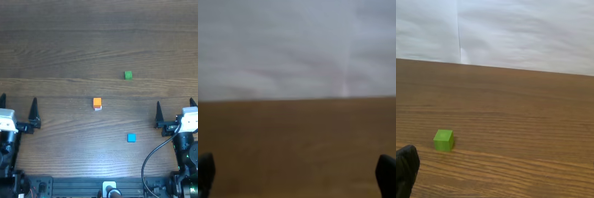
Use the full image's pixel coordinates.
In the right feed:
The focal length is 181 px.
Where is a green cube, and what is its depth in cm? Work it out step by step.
Pixel: (443, 139)
Edge pixels: (443, 129), (443, 151)
Size in pixels = 151 - 129 = 22 px
True size ≈ 3.7 cm
Distance = focal length × true size / size in pixels = 181 × 3.7 / 22 = 30.4 cm
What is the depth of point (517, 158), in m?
0.309
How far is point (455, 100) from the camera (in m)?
0.454
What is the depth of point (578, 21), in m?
0.541
